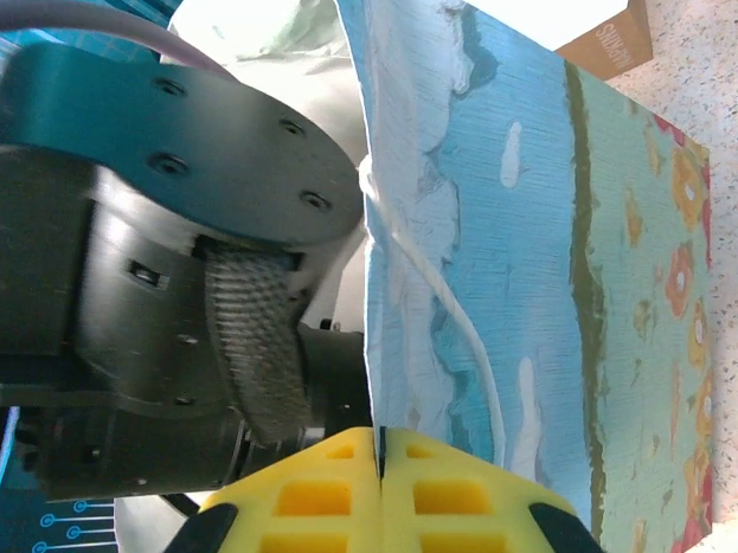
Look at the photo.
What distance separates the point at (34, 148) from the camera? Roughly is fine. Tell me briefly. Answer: Roughly 0.07m.
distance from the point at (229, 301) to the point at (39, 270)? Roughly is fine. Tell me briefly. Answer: 0.03m
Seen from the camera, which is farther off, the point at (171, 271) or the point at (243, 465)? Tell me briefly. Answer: The point at (243, 465) is further.
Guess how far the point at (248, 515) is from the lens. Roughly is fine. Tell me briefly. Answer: It's about 0.06m away.
